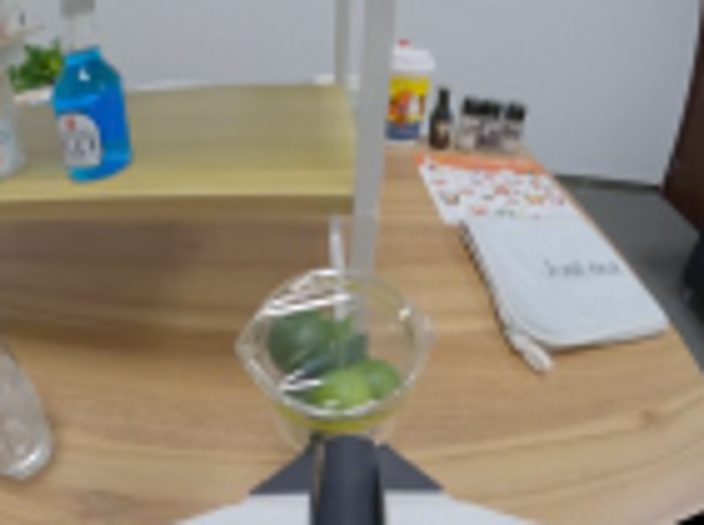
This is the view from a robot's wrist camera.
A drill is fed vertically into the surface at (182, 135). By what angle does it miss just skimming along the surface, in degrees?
89

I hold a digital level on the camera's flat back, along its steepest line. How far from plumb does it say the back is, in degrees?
38

